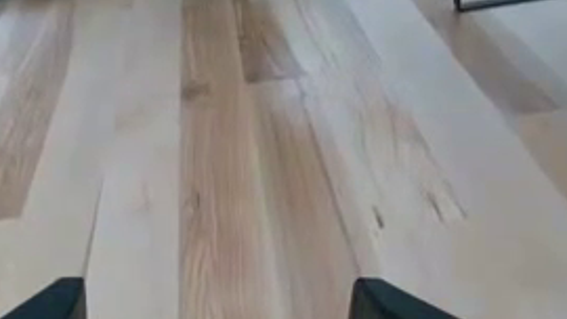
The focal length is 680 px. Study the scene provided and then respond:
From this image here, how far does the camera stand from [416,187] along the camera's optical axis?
347 mm

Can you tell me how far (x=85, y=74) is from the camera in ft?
1.62

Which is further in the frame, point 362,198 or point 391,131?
point 391,131

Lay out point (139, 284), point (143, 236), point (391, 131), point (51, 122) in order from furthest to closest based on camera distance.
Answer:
point (51, 122)
point (391, 131)
point (143, 236)
point (139, 284)

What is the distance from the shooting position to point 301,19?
0.53m

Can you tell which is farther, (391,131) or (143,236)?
(391,131)

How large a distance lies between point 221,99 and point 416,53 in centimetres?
13.0

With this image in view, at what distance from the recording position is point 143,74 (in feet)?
1.59

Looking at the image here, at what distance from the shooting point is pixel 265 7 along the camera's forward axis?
56.3 cm

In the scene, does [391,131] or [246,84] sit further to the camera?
[246,84]

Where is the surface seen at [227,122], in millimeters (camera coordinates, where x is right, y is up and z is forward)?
(-35, 22, 415)

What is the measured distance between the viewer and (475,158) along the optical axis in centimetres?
36.3

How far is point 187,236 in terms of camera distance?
32.8 centimetres

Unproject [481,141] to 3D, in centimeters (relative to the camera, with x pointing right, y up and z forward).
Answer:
(9.9, 0.9, 37.5)

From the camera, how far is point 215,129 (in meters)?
0.41

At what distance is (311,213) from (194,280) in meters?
0.07

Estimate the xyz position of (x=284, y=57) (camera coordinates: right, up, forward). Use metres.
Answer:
(-0.001, 0.070, 0.481)

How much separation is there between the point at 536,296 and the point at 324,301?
8.0cm

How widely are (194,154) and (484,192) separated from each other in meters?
0.15

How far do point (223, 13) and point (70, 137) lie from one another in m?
0.20

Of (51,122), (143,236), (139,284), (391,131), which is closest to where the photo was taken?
(139,284)

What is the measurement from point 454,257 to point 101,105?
0.837 ft

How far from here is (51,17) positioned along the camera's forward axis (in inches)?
23.96
